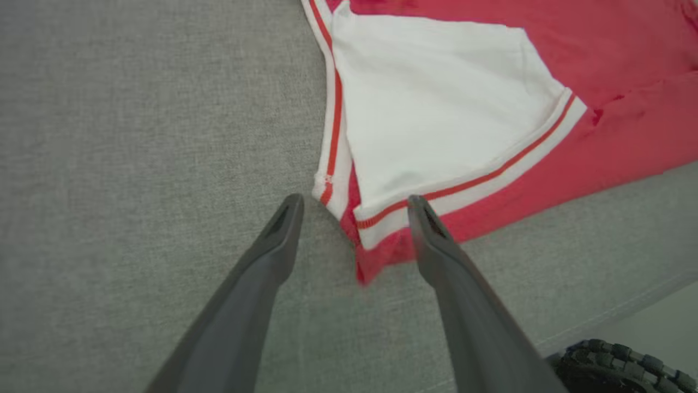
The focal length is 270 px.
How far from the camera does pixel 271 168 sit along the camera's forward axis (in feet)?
0.42

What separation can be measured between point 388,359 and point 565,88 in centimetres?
18.8

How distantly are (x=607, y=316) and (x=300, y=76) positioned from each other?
0.749 feet

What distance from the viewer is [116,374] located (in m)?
0.10

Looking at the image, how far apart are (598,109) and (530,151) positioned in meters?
0.07

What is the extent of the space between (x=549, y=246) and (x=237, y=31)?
0.21 m

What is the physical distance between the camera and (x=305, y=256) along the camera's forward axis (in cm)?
12.1

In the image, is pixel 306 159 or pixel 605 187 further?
pixel 605 187

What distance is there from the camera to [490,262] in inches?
5.46

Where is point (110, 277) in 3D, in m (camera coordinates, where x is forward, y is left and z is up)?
(0.105, 0.097, -0.037)

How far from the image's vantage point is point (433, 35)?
0.16 m

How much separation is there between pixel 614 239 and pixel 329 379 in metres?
0.19

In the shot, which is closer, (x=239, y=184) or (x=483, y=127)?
(x=239, y=184)

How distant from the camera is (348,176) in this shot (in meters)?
0.13

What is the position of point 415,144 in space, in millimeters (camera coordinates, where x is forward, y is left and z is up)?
(136, -34, 22)

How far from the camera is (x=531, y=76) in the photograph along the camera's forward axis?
161 millimetres

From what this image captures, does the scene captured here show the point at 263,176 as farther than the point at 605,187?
No

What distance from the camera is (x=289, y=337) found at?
0.372ft

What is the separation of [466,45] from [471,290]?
15.3 centimetres

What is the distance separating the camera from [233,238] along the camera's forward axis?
0.384ft

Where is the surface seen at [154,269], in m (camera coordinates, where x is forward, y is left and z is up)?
(0.108, 0.080, -0.034)
